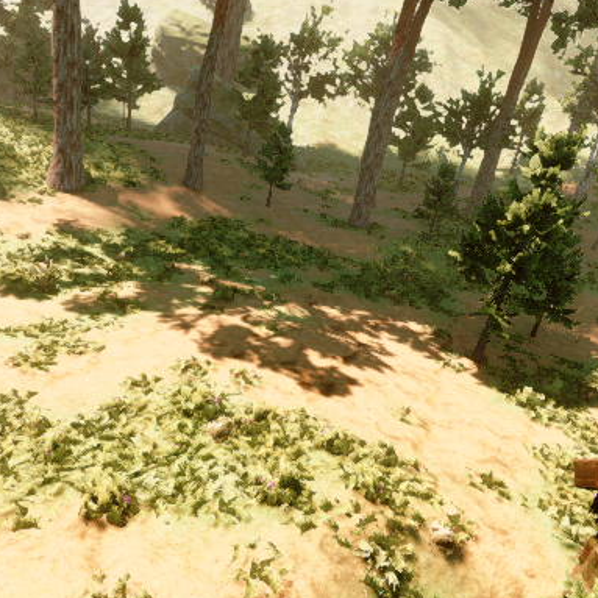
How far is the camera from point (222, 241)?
1899cm

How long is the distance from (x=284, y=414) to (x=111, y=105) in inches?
1517

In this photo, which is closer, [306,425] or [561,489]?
[306,425]

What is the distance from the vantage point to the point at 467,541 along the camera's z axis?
23.6ft

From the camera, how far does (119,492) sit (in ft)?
20.0

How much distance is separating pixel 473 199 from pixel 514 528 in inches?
955

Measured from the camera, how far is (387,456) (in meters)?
8.05

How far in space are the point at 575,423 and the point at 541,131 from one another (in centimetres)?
691

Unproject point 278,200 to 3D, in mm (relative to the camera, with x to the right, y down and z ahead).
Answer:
(-1043, -4816, 25521)

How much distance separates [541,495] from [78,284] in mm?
11885

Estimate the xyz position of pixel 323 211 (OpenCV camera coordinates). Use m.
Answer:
(1.27, -4.44, 26.55)

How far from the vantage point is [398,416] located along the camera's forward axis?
9900mm

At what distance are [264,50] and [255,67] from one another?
1.24m

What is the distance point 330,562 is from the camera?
607 cm

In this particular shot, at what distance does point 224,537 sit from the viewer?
5973 mm

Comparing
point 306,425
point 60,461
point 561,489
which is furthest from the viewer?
point 561,489

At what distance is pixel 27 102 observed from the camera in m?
32.9

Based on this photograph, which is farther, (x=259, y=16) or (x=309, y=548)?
(x=259, y=16)

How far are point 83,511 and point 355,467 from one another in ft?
13.0

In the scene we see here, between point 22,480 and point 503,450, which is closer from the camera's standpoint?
point 22,480

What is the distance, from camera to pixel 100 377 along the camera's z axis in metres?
9.17

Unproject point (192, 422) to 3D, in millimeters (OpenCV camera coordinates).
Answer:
(-1748, 2040, 8011)

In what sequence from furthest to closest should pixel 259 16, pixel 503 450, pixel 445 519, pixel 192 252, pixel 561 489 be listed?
pixel 259 16, pixel 192 252, pixel 503 450, pixel 561 489, pixel 445 519
